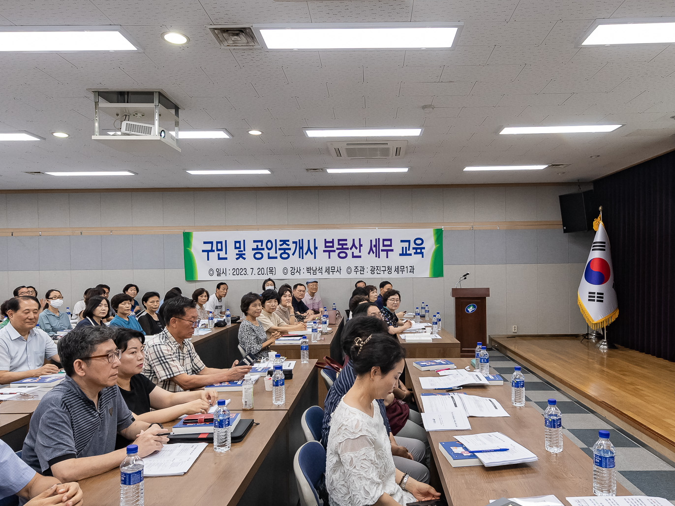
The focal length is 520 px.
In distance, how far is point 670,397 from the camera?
5.10 meters

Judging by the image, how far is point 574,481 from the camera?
1.85 meters

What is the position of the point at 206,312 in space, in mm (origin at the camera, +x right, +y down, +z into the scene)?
(-2144, 1005, 8756)

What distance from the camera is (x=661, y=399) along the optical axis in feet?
16.5

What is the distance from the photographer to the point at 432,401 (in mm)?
2977

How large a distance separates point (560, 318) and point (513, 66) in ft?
23.3

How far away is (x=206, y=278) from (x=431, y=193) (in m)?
4.65

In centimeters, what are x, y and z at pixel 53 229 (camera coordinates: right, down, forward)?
(-542, -42, 1038)

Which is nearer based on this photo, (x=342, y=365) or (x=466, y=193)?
(x=342, y=365)

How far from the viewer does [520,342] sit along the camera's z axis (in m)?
9.23

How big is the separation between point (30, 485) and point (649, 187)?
27.4ft

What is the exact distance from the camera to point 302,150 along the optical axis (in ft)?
22.7

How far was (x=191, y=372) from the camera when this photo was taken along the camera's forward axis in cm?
380

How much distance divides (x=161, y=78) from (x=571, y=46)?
3138 mm

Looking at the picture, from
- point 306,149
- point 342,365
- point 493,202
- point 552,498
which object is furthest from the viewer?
point 493,202

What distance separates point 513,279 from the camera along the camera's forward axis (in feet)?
32.4

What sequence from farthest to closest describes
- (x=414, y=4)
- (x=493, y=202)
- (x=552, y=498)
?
(x=493, y=202) > (x=414, y=4) > (x=552, y=498)

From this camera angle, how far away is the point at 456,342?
5532 millimetres

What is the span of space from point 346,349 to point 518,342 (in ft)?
23.3

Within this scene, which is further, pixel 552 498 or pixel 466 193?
pixel 466 193

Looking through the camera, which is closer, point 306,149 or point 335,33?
point 335,33

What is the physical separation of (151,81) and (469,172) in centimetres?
566

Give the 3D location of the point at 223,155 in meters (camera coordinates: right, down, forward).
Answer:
(-1.52, -1.32, 7.24)
